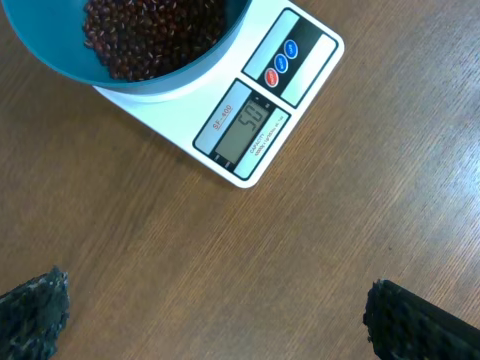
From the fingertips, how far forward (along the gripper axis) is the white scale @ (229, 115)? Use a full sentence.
Along the gripper's pointing direction, the white scale @ (229, 115) lies ahead of the fingertips by 0.196 meters.
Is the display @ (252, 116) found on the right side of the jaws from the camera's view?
Yep
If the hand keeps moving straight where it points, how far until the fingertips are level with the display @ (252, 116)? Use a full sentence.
Along the tool axis, the display @ (252, 116) sits beyond the tool tip by 0.195 meters.
